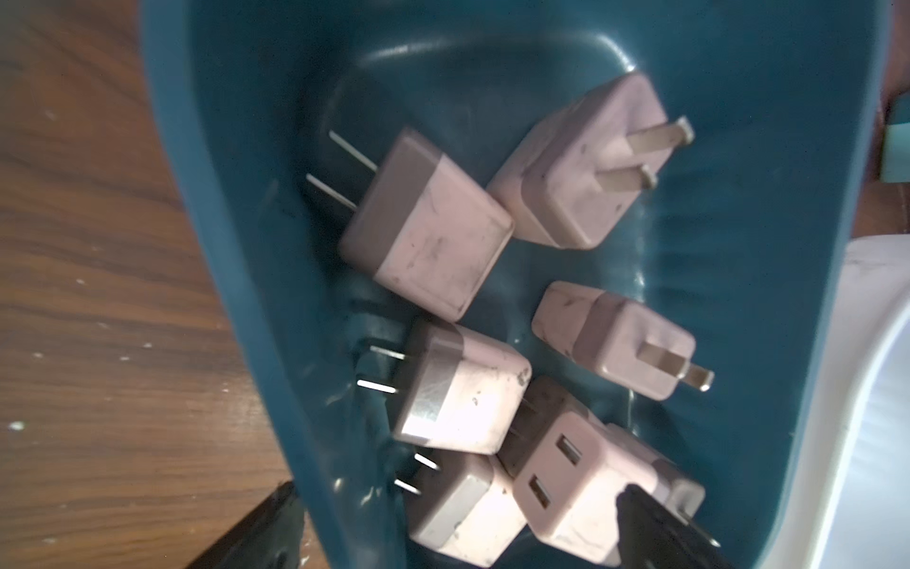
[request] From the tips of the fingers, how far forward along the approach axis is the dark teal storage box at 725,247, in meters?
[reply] 0.056 m.
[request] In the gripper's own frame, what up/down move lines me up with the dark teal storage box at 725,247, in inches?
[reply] 1.8 in up.
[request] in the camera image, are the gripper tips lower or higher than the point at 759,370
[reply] Lower.
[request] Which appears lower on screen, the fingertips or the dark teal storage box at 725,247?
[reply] The fingertips.
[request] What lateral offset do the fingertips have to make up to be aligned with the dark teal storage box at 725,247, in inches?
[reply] 4.2 in right.
